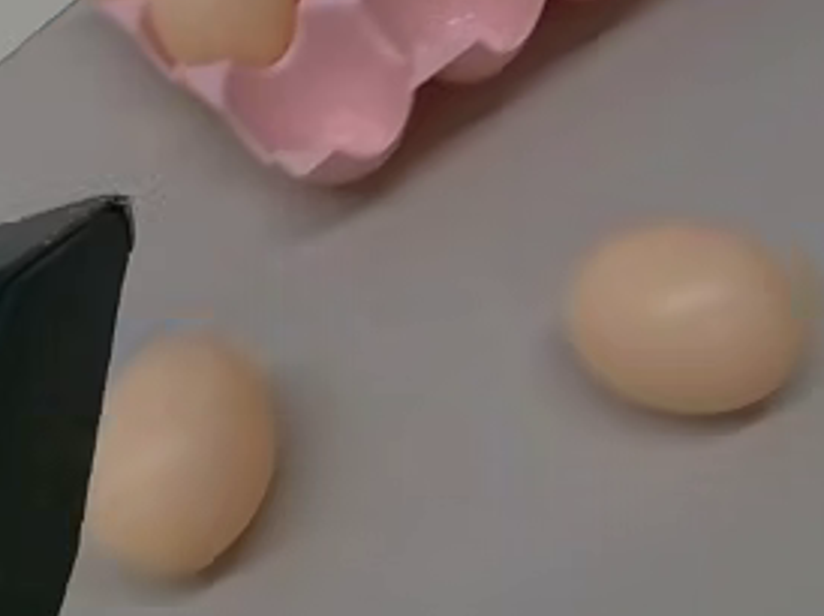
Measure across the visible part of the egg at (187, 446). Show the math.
Actual size ≈ 4.9 cm
Edges: (165, 577), (206, 334)
Size in the image = √((206 − 165)² + (577 − 334)²) = 246 px
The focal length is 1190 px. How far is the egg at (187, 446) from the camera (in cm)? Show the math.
Depth = focal length × actual size / size in the image = 1190 × 4.9 / 246 = 23.7 cm
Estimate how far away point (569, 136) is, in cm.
31.0
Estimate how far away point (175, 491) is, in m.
0.226
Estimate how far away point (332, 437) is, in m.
0.258
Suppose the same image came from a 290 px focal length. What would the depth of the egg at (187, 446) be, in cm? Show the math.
Depth = focal length × actual size / size in the image = 290 × 4.9 / 246 = 5.8 cm
